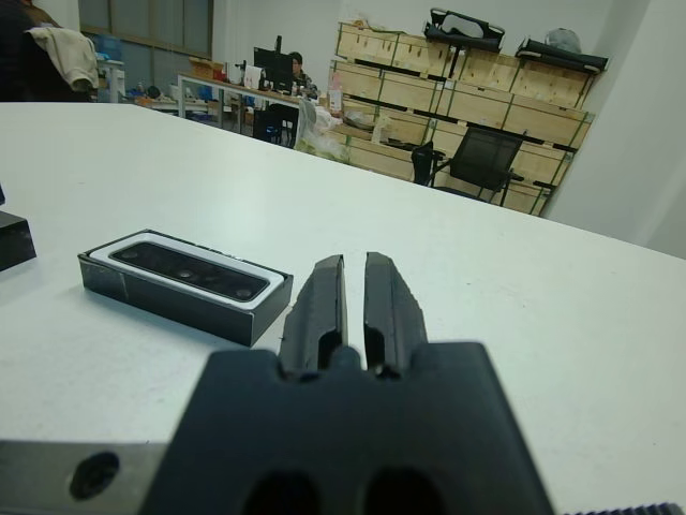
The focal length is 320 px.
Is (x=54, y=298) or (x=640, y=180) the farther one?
(x=640, y=180)

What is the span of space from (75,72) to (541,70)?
3.116 meters

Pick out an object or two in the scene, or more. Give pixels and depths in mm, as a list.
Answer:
- office chair [478, 161]: 2372 mm

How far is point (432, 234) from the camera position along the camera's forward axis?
0.393m

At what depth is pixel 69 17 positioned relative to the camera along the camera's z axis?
9.466ft

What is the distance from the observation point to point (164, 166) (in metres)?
0.411

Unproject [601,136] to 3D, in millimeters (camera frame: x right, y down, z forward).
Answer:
(1703, -953, 2161)

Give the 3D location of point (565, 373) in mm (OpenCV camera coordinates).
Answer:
(135, 63, 203)

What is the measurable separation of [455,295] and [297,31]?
14.820 feet

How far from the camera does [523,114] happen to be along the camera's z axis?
94.98 inches

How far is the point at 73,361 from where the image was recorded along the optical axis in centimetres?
13.8

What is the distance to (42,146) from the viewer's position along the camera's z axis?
0.393 metres

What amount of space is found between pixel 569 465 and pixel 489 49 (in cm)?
313.9

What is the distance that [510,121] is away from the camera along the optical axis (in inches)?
96.81

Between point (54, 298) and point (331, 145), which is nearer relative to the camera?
point (54, 298)

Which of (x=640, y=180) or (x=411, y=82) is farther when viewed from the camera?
(x=411, y=82)

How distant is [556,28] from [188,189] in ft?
11.142

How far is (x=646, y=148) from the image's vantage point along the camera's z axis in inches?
80.97
